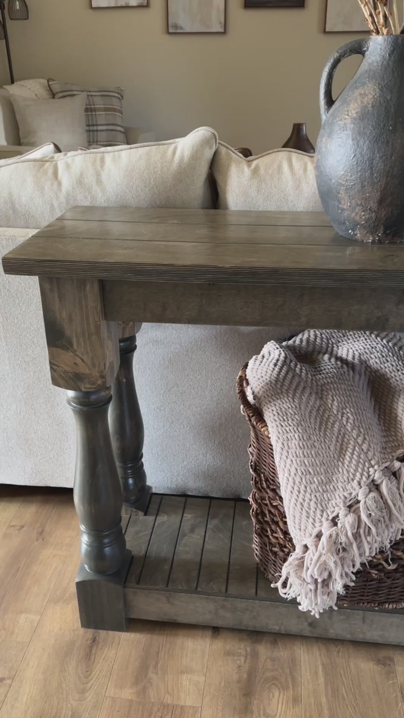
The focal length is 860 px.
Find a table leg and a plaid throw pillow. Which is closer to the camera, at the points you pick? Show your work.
Table leg: pixel (94, 444), depth: about 182.0 cm
Plaid throw pillow: pixel (97, 112), depth: about 478.5 cm
Comparison: 182.0 < 478.5
Closer to the camera: table leg
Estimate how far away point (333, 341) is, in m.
1.998
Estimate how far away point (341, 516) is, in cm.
167.7
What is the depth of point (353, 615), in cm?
189.5
